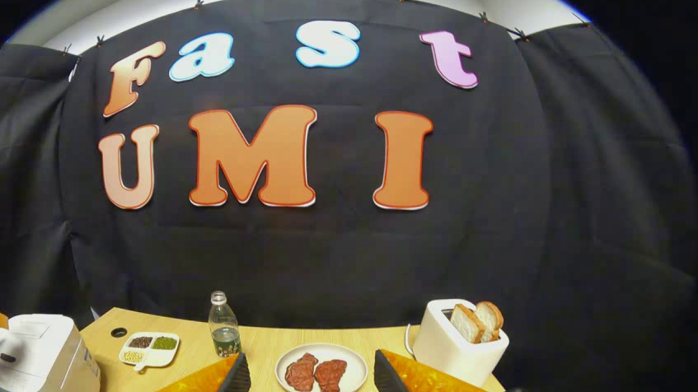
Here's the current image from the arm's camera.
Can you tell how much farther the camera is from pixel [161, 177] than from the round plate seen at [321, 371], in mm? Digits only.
238

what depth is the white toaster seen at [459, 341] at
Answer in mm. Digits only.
365

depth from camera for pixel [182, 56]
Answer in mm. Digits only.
644

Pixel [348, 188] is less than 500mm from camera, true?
no

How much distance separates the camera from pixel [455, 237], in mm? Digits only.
751

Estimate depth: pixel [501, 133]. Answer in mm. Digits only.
741

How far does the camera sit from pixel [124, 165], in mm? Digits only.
663

